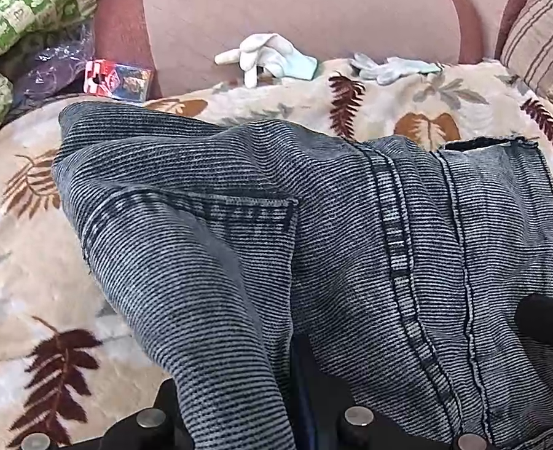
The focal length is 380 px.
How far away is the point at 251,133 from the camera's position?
144mm

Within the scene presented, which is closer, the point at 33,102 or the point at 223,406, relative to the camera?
the point at 223,406

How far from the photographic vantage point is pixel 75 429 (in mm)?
190

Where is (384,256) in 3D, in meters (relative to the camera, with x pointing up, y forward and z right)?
(-0.011, 0.132, 0.039)

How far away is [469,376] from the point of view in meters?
0.120

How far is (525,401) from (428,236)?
3.34 inches

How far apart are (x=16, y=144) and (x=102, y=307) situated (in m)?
0.359

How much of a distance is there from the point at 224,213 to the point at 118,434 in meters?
0.077

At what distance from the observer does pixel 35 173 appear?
394 millimetres

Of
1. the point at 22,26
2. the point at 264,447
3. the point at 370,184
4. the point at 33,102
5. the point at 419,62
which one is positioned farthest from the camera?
the point at 419,62

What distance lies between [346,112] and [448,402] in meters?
0.441

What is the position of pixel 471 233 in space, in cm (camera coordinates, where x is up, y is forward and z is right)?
(-0.2, 14.0, 8.0)

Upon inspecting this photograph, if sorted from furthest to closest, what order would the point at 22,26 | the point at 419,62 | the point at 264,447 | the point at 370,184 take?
the point at 419,62 > the point at 22,26 > the point at 370,184 > the point at 264,447

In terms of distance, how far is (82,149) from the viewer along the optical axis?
0.391 ft

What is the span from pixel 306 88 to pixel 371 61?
6.87 inches

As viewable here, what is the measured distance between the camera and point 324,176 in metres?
0.138

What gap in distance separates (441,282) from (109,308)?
0.770 ft

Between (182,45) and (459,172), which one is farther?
(182,45)

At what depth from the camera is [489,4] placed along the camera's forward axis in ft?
2.261

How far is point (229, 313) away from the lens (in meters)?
0.093

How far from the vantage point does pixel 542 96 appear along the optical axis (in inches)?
22.96

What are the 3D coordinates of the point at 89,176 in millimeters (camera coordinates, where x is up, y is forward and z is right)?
(16, 107, -58)
